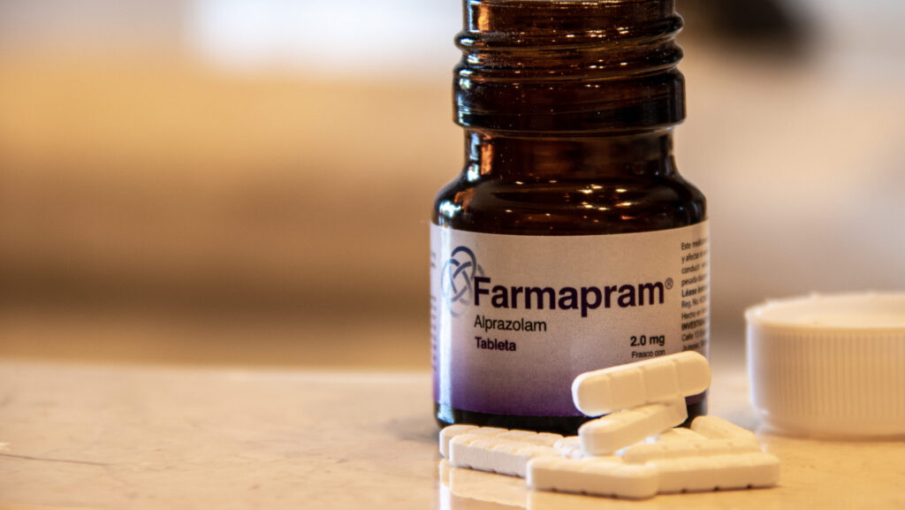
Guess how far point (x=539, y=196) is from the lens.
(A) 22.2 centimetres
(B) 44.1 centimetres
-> (A) 22.2 centimetres
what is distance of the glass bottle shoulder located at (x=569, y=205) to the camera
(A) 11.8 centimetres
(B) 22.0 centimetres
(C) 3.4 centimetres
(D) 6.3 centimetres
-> (B) 22.0 centimetres
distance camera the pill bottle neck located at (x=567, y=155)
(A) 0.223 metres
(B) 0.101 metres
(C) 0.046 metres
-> (A) 0.223 metres
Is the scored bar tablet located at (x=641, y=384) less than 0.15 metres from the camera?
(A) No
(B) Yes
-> (A) No
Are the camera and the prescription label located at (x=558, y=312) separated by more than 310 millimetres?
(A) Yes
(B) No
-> (B) No
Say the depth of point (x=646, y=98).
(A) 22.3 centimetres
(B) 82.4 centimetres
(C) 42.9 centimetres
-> (A) 22.3 centimetres
